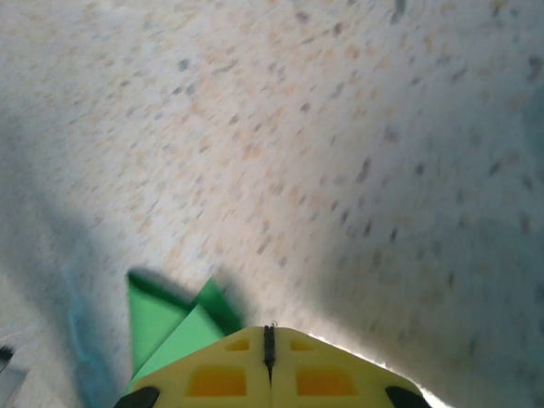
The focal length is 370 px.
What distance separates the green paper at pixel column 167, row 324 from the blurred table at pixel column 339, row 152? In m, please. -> 0.103 m
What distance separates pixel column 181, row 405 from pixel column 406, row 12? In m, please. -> 0.086 m
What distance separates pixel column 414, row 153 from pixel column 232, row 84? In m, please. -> 0.058 m
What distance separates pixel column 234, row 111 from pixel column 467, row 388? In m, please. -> 0.093 m
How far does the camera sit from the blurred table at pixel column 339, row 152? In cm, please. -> 9.0 cm
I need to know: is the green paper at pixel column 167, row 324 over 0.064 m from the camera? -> yes
